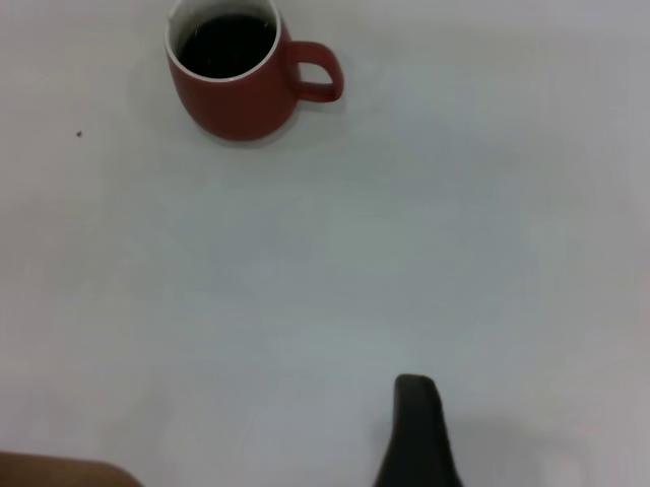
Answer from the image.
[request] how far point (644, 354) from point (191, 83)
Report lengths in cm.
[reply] about 37.4 centimeters
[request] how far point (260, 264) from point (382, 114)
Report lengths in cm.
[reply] about 16.0 centimeters
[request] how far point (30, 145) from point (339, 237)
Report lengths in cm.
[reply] about 26.3 centimeters
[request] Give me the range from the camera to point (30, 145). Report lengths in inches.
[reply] about 20.0 inches
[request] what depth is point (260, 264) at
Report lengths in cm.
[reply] about 47.1 centimeters
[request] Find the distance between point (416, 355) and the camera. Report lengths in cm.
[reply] about 44.7 centimeters
